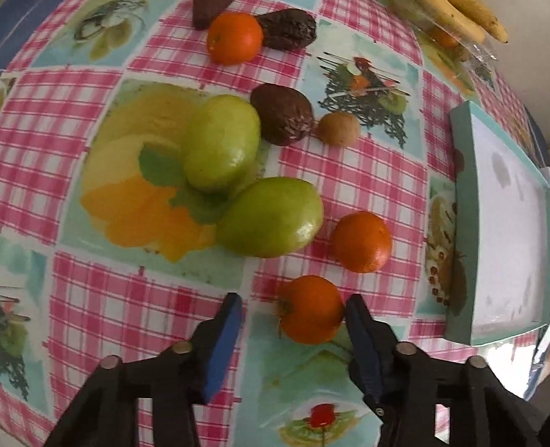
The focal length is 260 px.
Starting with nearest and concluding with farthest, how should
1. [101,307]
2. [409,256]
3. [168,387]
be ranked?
[168,387] → [101,307] → [409,256]

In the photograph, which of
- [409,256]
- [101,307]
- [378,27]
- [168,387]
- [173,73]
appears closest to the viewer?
[168,387]

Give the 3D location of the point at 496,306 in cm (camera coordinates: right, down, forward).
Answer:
(24.5, 9.2, 19.1)

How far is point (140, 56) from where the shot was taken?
13.6 centimetres

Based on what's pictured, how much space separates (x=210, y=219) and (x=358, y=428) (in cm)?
18.0

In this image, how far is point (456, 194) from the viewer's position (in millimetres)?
190

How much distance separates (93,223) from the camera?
0.385 feet

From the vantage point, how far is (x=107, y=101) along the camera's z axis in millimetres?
127

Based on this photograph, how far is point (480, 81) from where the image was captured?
25.9cm

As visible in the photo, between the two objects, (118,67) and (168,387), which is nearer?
(168,387)

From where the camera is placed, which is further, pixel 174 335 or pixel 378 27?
pixel 378 27

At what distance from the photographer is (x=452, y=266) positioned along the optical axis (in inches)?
7.02

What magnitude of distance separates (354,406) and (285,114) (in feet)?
0.630

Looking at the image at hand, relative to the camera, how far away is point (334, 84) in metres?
0.172

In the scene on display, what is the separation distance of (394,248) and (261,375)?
0.121 m

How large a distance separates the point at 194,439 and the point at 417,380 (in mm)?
66

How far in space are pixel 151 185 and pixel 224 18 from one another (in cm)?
11.3

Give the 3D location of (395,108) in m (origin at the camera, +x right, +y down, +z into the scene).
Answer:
(0.101, -0.099, 0.185)

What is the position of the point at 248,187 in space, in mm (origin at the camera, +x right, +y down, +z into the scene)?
(-12, -17, 118)

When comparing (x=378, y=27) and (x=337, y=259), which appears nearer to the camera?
(x=337, y=259)

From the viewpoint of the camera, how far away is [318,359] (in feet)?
0.452

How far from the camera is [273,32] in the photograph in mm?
144

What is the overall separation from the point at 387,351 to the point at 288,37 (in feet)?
0.636
